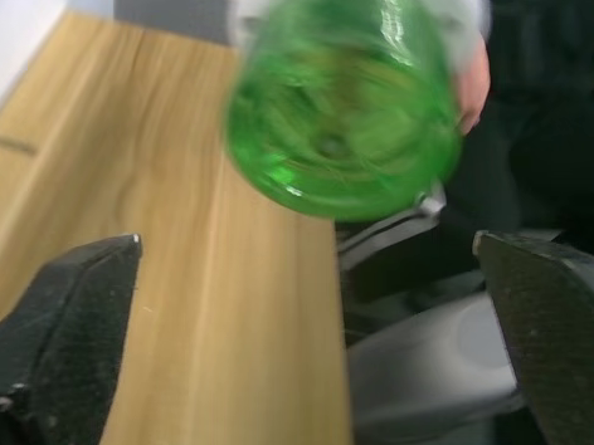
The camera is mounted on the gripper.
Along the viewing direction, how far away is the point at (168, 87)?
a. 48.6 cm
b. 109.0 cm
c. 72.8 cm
a
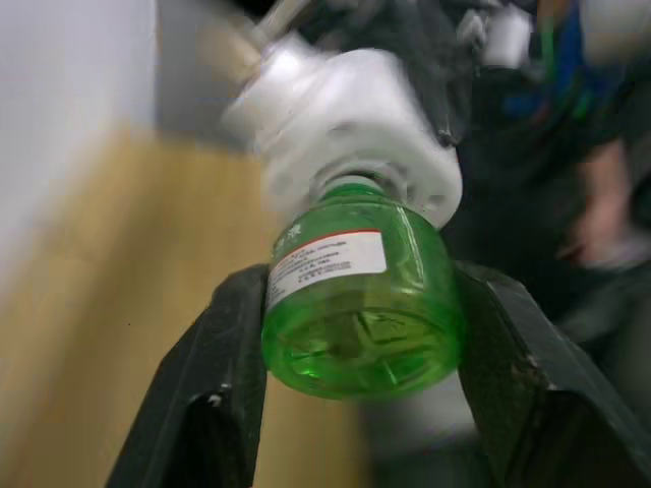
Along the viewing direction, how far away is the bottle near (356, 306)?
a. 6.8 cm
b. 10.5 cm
a
